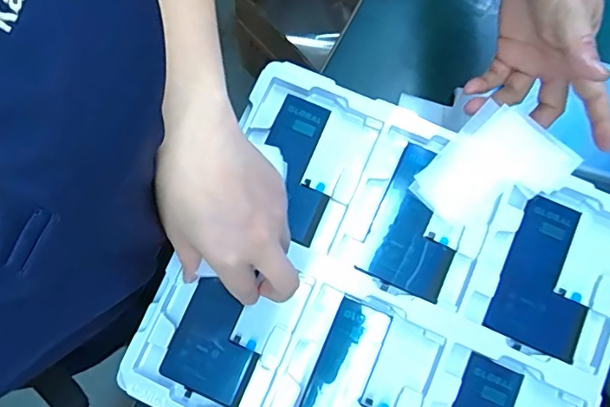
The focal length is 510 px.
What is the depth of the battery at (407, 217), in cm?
39.2
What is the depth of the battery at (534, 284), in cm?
37.9
